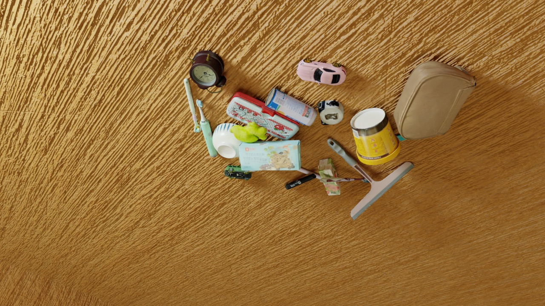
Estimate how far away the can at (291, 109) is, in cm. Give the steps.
Edges: (268, 95), (314, 119)
Actual size parallel to the image plane ≈ 14.1 cm
Apparent size = sqrt((314 - 268)^2 + (119 - 95)^2) = 52 px
Focal length ≈ 390 px
Depth = focal length * actual size / apparent size = 390 * 14.1 / 52 = 105.8 cm
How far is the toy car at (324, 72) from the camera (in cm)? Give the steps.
Edges: (296, 68), (345, 76)
Actual size parallel to the image plane ≈ 12.3 cm
Apparent size = sqrt((345 - 296)^2 + (76 - 68)^2) = 50 px
Depth = focal length * actual size / apparent size = 390 * 12.3 / 50 = 95.9 cm
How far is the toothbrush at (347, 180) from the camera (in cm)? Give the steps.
Edges: (320, 179), (367, 180)
Actual size parallel to the image plane ≈ 14.7 cm
Apparent size = sqrt((367 - 320)^2 + (180 - 179)^2) = 47 px
Depth = focal length * actual size / apparent size = 390 * 14.7 / 47 = 122.0 cm
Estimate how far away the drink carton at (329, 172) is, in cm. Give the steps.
Edges: (322, 159), (335, 195)
Actual size parallel to the image plane ≈ 12.1 cm
Apparent size = sqrt((335 - 322)^2 + (195 - 159)^2) = 38 px
Depth = focal length * actual size / apparent size = 390 * 12.1 / 38 = 124.2 cm
